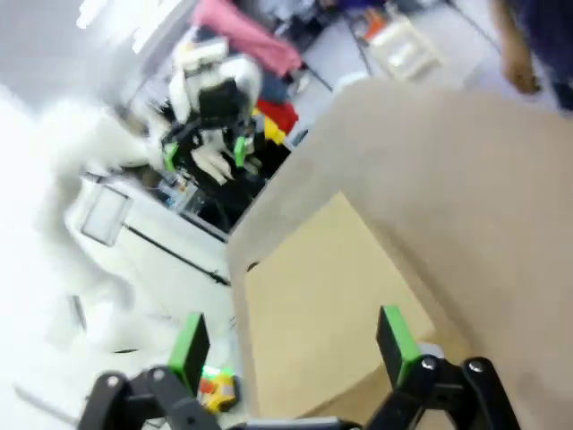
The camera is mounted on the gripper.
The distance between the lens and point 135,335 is 708 millimeters.
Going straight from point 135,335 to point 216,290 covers 456 millimeters.
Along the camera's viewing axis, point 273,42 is 1705 millimeters out.
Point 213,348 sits 831 millimeters from the camera.
